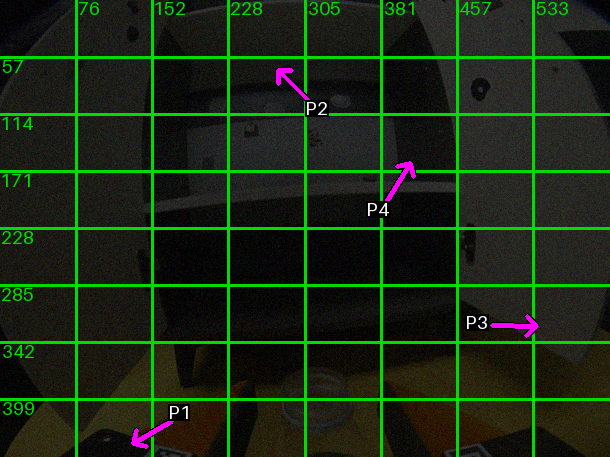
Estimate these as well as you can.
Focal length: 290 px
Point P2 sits 60.3 cm from the camera.
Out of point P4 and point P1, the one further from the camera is point P4.
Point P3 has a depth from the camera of 22.0 cm.
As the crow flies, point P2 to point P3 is 75.6 cm.
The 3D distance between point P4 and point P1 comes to 65.4 cm.
